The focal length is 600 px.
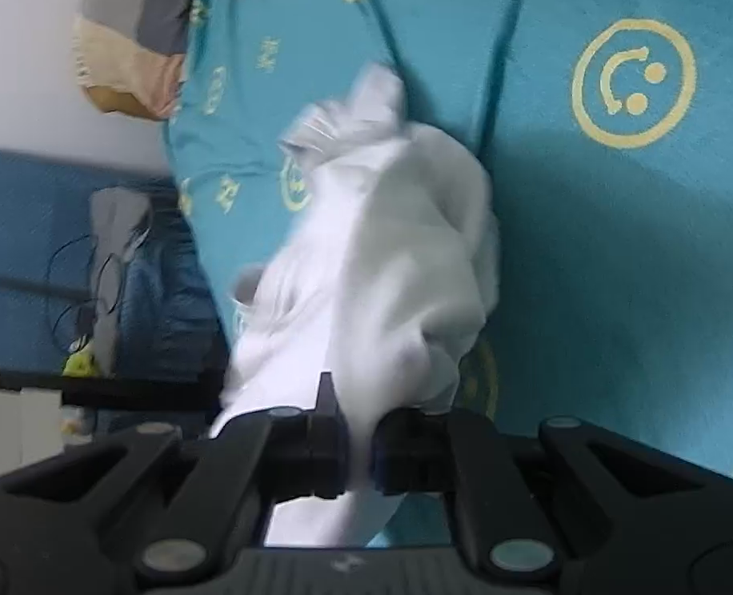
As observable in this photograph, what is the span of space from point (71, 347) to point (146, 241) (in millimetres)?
513

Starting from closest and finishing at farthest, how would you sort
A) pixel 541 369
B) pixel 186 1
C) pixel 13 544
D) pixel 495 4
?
pixel 13 544, pixel 541 369, pixel 495 4, pixel 186 1

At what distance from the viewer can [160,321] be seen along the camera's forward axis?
1274mm

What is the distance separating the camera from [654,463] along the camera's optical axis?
79 mm

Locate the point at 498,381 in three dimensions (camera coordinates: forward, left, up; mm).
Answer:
(331, -75, -48)

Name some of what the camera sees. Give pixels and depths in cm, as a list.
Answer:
- bedcover [699,244]: 23.5 cm
- blue chair [19,259]: 141.5 cm

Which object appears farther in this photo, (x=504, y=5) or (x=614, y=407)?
(x=504, y=5)

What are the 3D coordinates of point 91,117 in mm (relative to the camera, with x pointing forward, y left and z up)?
(1332, 691, 442)

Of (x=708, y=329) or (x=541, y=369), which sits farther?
(x=541, y=369)

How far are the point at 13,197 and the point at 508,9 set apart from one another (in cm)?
141.1

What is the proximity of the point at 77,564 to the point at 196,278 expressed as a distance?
1.245 metres

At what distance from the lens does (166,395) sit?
3.539 ft

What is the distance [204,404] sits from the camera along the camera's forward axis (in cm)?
112.6

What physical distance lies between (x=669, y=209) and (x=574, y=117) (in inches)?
3.19

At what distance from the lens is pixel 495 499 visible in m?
0.071

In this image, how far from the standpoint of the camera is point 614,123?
0.276 m

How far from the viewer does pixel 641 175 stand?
10.30 inches

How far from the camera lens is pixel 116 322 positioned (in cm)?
121.7
